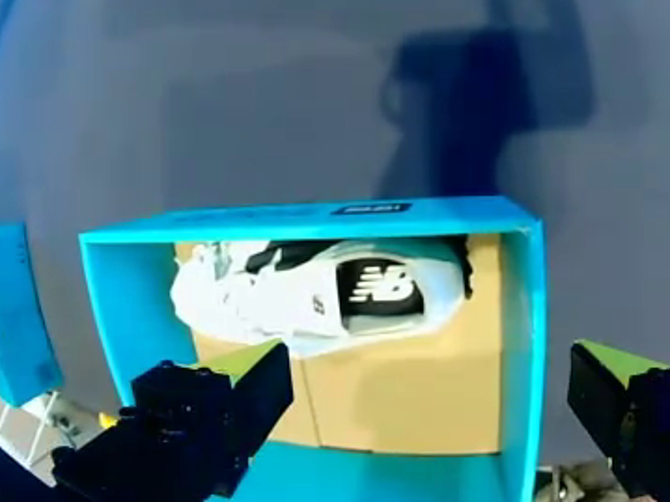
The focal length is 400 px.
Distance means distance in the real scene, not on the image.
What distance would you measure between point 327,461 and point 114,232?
13.13 inches

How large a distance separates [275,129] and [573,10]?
1.045 ft

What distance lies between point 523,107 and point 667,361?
33.3 centimetres

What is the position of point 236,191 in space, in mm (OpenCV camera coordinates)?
(-106, -59, 406)

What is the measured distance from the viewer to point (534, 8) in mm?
282

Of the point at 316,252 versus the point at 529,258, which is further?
the point at 316,252

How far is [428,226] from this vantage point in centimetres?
22.0

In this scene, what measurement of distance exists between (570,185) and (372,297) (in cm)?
20.7

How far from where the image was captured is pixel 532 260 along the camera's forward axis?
0.680 ft

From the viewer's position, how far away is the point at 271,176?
39.0cm

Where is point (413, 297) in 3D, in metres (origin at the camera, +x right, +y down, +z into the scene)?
(0.064, 0.039, 0.323)

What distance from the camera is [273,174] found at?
389 millimetres

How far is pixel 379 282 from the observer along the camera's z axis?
334 mm

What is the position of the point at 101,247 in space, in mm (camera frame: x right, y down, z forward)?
(-226, 5, 331)

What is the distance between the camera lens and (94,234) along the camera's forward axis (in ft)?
0.995

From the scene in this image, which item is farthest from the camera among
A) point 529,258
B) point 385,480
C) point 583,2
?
point 385,480

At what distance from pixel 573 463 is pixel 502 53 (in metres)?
0.475

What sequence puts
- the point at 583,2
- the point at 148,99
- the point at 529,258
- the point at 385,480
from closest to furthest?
1. the point at 529,258
2. the point at 583,2
3. the point at 385,480
4. the point at 148,99

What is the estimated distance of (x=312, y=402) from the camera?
17.11 inches

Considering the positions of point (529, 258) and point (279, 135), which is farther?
point (279, 135)

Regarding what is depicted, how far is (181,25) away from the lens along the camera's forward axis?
38.9cm

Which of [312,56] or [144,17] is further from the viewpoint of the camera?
[144,17]

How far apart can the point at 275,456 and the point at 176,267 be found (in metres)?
0.251
